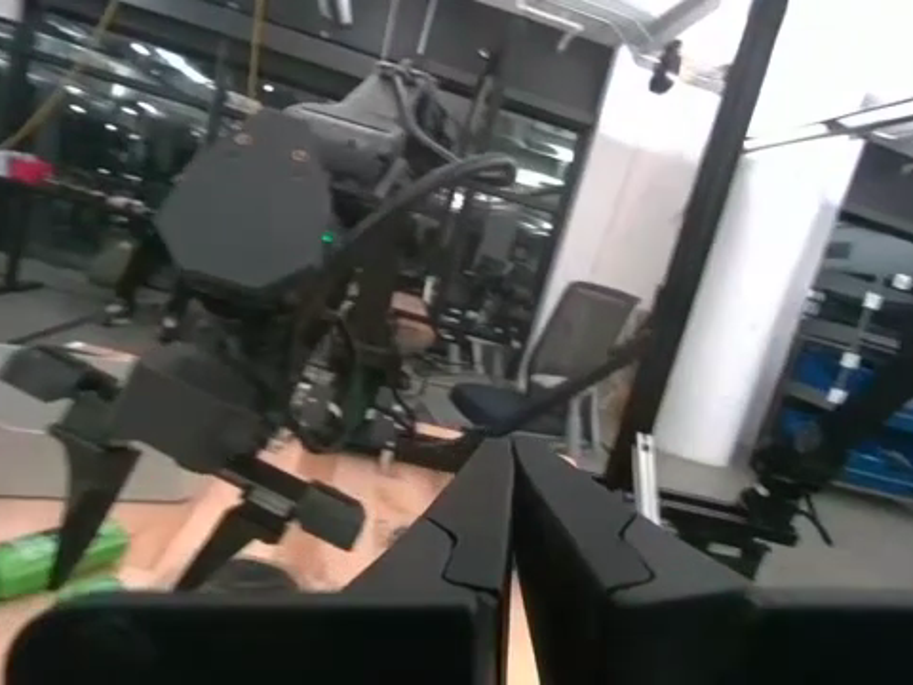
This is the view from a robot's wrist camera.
Which gripper-frame move puts the fingers right at the green bottle at pixel column 4, row 573? Answer in cm. A rough figure will do. Use signs: + is right and down and forward.
[-28, 19, 19]
